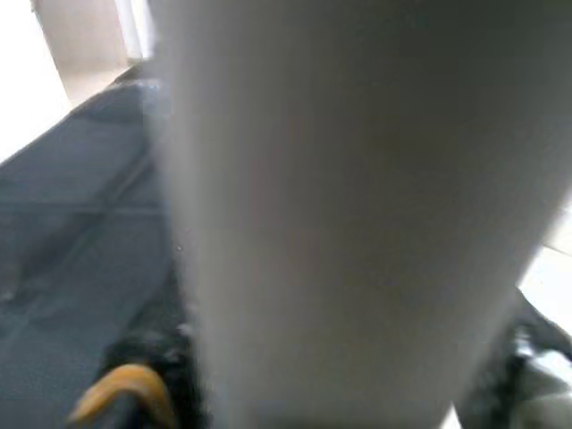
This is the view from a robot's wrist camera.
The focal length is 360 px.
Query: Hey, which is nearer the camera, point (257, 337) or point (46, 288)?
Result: point (257, 337)
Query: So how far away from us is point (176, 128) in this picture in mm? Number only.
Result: 53
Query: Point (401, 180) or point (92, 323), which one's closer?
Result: point (401, 180)
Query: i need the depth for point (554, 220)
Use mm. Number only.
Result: 49
